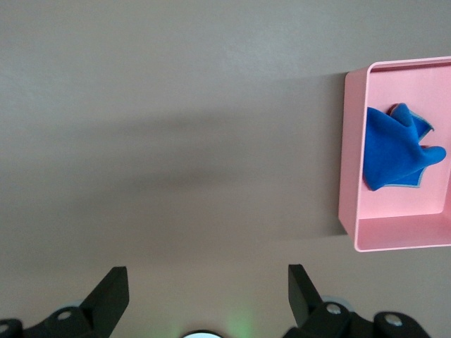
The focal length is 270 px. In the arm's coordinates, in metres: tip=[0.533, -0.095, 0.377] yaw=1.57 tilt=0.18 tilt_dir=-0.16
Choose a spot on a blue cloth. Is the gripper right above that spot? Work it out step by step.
Blue cloth: pixel (397, 161)
Going straight down, the gripper lands at: (225, 143)
Error right in the picture: about 0.304 m
Error up in the picture: about -0.023 m
Picture right, in the arm's axes = (cos(yaw), sin(yaw)) = (cos(1.57), sin(1.57)) = (0.001, 1.000)
Picture up, in the arm's axes = (-sin(yaw), cos(yaw)) = (-1.000, 0.001)
Move = error right * picture right + error up * picture up = 0.304 * (0.001, 1.000) + (-0.023) * (-1.000, 0.001) = (0.023, 0.304) m
New position = tip + move = (0.533, -0.095) + (0.023, 0.304) = (0.556, 0.209) m
Distance to move = sqrt(0.023^2 + 0.304^2) = 0.305 m
Lined up (within 0.02 m)? 0.305 >= 0.02, so no
